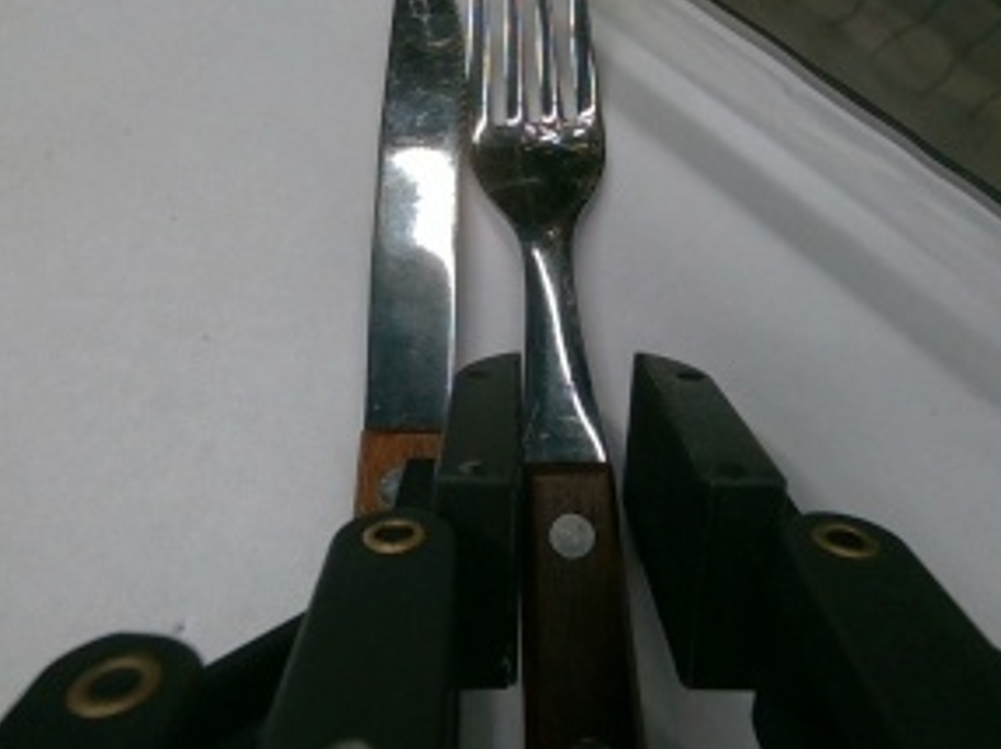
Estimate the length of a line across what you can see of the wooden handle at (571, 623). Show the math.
Actual span ≈ 1.1 cm
Opposite edges: (524, 625), (629, 621)
Span in pixels = sqrt((629 - 524)^2 + (625 - 621)^2) = 105 px
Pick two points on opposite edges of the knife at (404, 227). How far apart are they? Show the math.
Actual span ≈ 1.3 cm
Opposite edges: (377, 226), (454, 231)
Span in pixels = sqrt((454 - 377)^2 + (231 - 226)^2) = 77 px
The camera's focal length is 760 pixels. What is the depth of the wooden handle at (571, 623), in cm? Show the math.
Depth = focal length * actual span / span in pixels = 760 * 1.1 / 105 = 8.0 cm
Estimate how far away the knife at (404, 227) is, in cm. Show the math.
Depth = focal length * actual span / span in pixels = 760 * 1.3 / 77 = 12.8 cm
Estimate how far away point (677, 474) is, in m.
0.077
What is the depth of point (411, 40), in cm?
14.3
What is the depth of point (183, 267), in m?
0.126
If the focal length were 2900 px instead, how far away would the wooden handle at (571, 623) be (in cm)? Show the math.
Depth = focal length * actual span / span in pixels = 2900 * 1.1 / 105 = 30.4 cm
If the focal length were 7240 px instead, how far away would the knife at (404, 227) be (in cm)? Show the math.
Depth = focal length * actual span / span in pixels = 7240 * 1.3 / 77 = 122.2 cm
